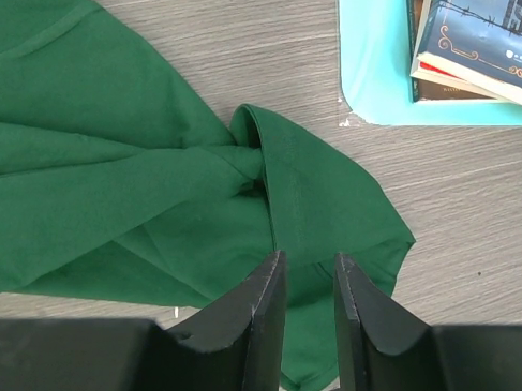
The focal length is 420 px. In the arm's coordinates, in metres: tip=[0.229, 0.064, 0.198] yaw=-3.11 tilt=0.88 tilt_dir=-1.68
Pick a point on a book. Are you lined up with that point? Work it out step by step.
Book: pixel (521, 26)
Going straight down, the gripper lands at: (279, 237)
Gap right in the picture ≈ 0.181 m
Gap up in the picture ≈ 0.158 m
Picture right, in the arm's axes = (cos(yaw), sin(yaw)) = (cos(-3.11), sin(-3.11)) = (-1.000, -0.032)
Picture up, in the arm's axes = (-sin(yaw), cos(yaw)) = (0.032, -1.000)
Move = gap right × picture right + gap up × picture up = 0.181 × (-1.000, -0.032) + 0.158 × (0.032, -1.000) = (-0.176, -0.164) m
New position = tip + move = (0.229, 0.064) + (-0.176, -0.164) = (0.053, -0.100) m
Length of the move = √((-0.176)² + (-0.164)²) = 0.241 m
Lined up (within 0.02 m)? 0.241 ≥ 0.02, so no
